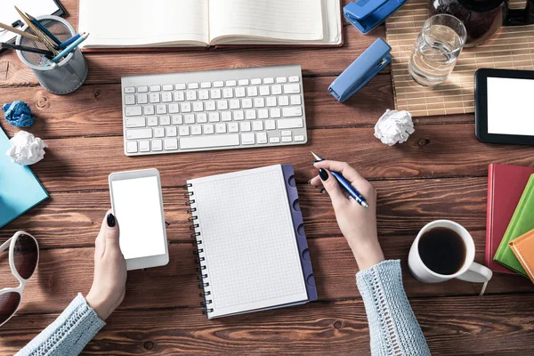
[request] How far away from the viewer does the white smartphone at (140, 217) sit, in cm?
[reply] ~107.7 centimetres.
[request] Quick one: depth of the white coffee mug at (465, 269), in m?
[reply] ~1.024 metres.
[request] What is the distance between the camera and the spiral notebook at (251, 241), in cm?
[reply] ~110.4 centimetres.
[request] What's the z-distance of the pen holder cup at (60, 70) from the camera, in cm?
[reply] ~109.0 centimetres.
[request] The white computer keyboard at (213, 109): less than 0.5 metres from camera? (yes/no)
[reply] No.
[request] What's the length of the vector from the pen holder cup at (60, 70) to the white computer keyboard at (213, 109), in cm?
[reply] ~22.7 centimetres.
